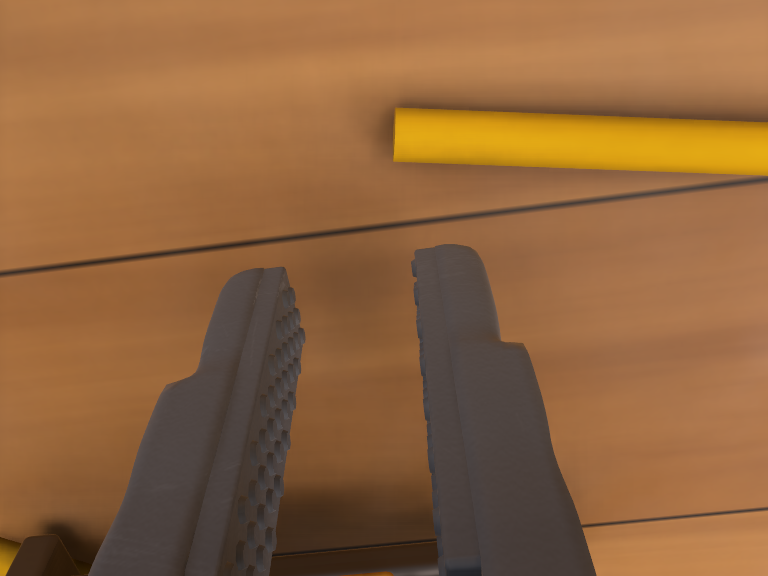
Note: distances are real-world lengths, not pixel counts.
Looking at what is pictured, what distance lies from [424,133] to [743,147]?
0.057 metres

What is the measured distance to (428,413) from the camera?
0.083 metres

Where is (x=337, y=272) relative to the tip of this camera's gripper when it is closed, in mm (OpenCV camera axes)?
(-5, 5, 15)

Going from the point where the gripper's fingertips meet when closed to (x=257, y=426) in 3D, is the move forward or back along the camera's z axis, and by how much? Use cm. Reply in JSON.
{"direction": "back", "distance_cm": 4.8}

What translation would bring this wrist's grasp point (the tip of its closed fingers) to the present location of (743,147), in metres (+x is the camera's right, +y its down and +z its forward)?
(0.069, -0.017, -0.010)

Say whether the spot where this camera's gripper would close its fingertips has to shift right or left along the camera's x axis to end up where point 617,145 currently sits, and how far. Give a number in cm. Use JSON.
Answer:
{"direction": "right", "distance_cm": 4.7}

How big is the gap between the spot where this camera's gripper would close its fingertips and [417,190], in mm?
17

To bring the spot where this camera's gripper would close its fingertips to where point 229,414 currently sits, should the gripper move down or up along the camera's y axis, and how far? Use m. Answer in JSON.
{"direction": "down", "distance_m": 0.024}

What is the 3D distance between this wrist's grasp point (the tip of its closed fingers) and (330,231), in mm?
12

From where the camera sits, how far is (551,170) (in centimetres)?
13.7

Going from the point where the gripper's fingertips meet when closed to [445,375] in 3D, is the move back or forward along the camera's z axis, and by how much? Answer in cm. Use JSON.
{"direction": "back", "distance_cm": 4.9}

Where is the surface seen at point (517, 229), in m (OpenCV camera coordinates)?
(0.028, -0.012, 0.144)

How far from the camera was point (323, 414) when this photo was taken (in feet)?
0.560

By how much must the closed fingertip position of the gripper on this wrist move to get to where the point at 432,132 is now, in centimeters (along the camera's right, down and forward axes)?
(1.3, -1.9, -1.1)

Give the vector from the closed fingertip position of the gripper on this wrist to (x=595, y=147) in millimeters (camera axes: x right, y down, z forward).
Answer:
(43, -17, -10)

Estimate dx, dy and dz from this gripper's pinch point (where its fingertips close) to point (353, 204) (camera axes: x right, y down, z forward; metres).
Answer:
(-0.001, -0.008, 0.006)

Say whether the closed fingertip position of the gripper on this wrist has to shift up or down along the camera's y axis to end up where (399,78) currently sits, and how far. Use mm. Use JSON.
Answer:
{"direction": "up", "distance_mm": 30}

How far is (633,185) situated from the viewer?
13.9 centimetres
